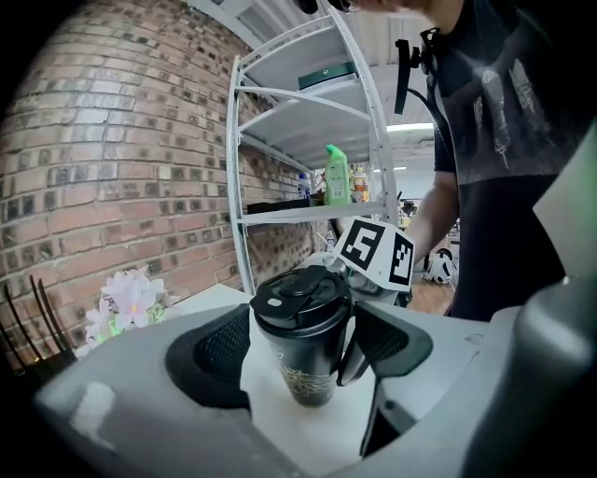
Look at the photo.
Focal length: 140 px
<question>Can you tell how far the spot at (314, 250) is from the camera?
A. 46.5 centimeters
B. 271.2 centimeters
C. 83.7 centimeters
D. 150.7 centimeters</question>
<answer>D.</answer>
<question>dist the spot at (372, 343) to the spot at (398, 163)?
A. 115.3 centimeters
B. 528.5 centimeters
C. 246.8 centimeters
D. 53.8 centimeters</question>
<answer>B.</answer>
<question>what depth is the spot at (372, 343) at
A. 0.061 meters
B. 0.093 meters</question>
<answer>A.</answer>
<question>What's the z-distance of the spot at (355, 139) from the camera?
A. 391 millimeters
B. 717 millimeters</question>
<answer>B.</answer>
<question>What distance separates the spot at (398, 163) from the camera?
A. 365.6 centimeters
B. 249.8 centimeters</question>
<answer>A.</answer>
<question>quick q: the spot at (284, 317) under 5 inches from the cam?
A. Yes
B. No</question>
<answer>A.</answer>
